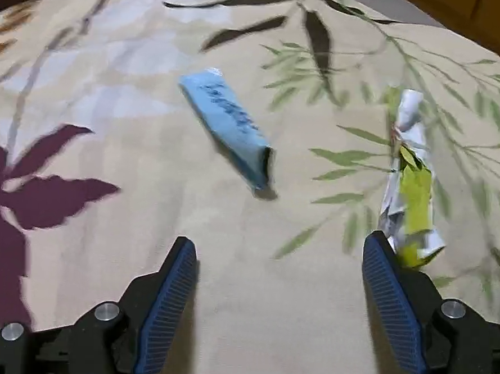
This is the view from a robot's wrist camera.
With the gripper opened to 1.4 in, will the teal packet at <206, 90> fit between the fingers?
Yes

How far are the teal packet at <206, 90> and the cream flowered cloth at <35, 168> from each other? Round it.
Approx. 4 in

